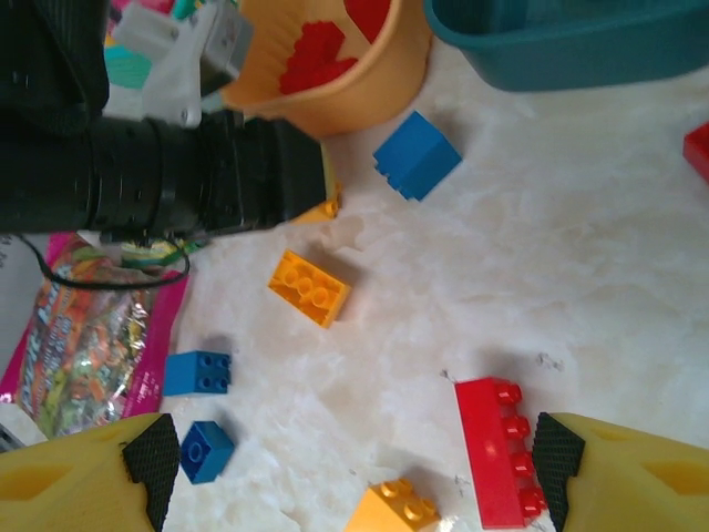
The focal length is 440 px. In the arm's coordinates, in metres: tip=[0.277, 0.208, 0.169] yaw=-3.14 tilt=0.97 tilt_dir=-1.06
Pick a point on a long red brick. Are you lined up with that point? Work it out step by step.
Long red brick: at (499, 449)
Spot straight below the gripper: (524, 431)
Gap right in the picture ~ -0.010 m
Gap up in the picture ~ -0.007 m
Picture right, in the arm's axes = (cos(yaw), sin(yaw)) = (cos(-3.14), sin(-3.14)) = (-1.000, -0.002)
Picture up, in the arm's axes = (-sin(yaw), cos(yaw)) = (0.002, -1.000)
Move = gap right * picture right + gap up * picture up = -0.010 * (-1.000, -0.002) + (-0.007) * (0.002, -1.000) = (0.010, 0.007) m
New position = tip + move = (0.277, 0.208) + (0.010, 0.007) = (0.287, 0.215) m
Distance to move = sqrt(0.010**2 + 0.007**2) = 0.012 m
Lined up (within 0.02 m)? 0.012 < 0.02, so yes
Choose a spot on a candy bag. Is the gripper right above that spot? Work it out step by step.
Candy bag: at (90, 334)
Spot straight below the gripper: (524, 431)
Gap right in the picture ~ -0.367 m
Gap up in the picture ~ 0.084 m
Picture right, in the arm's axes = (cos(yaw), sin(yaw)) = (cos(-3.14), sin(-3.14)) = (-1.000, -0.002)
Picture up, in the arm's axes = (-sin(yaw), cos(yaw)) = (0.002, -1.000)
Move = gap right * picture right + gap up * picture up = -0.367 * (-1.000, -0.002) + 0.084 * (0.002, -1.000) = (0.367, -0.083) m
New position = tip + move = (0.277, 0.208) + (0.367, -0.083) = (0.644, 0.125) m
Distance to move = sqrt(0.367**2 + (-0.083)**2) = 0.376 m
Lined up (within 0.02 m)? 0.376 >= 0.02, so no
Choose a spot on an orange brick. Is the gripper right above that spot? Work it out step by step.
Orange brick: at (308, 286)
Spot straight below the gripper: (524, 431)
Gap right in the picture ~ -0.136 m
Gap up in the picture ~ 0.095 m
Picture right, in the arm's axes = (cos(yaw), sin(yaw)) = (cos(-3.14), sin(-3.14)) = (-1.000, -0.002)
Picture up, in the arm's axes = (-sin(yaw), cos(yaw)) = (0.002, -1.000)
Move = gap right * picture right + gap up * picture up = -0.136 * (-1.000, -0.002) + 0.095 * (0.002, -1.000) = (0.136, -0.095) m
New position = tip + move = (0.277, 0.208) + (0.136, -0.095) = (0.413, 0.113) m
Distance to move = sqrt(0.136**2 + (-0.095)**2) = 0.166 m
Lined up (within 0.02 m)? 0.166 >= 0.02, so no
